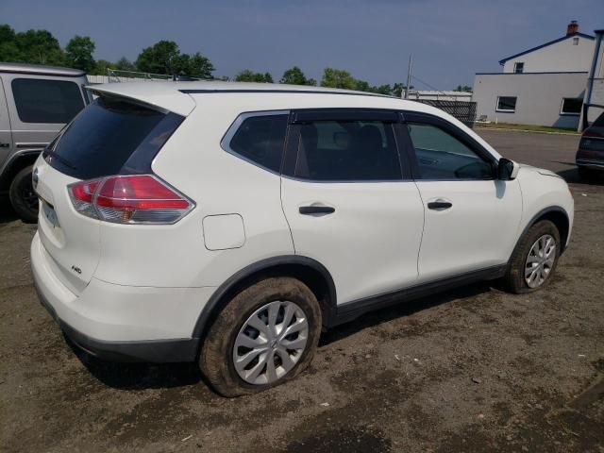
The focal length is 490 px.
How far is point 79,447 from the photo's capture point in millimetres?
2463

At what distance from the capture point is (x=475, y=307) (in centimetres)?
434

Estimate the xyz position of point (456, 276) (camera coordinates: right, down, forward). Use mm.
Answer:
(1197, 384, 3828)

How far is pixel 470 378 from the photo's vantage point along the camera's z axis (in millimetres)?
3217

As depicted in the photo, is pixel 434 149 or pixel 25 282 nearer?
pixel 434 149

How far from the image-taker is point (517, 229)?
416cm

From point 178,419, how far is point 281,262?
1027 millimetres

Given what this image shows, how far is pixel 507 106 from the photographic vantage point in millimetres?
39688

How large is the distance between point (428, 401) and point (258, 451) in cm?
110

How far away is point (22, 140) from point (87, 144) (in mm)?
4036

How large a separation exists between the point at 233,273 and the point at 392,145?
4.88ft

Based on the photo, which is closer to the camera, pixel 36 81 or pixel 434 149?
pixel 434 149

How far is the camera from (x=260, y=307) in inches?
108

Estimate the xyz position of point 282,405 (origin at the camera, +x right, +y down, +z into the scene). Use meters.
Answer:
(-0.11, 1.04, 2.86)

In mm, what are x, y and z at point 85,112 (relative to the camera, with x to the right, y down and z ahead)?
(-1341, -704, 3057)

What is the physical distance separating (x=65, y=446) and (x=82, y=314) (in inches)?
26.3

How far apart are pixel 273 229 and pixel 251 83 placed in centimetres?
127

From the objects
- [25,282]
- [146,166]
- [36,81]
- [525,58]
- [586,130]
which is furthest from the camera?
[525,58]

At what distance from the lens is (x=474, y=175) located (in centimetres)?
383

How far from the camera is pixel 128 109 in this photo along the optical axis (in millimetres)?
2705

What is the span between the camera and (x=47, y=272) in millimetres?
2863

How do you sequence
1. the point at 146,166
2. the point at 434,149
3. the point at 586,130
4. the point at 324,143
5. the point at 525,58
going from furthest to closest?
the point at 525,58, the point at 586,130, the point at 434,149, the point at 324,143, the point at 146,166

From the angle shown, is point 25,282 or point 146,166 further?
point 25,282
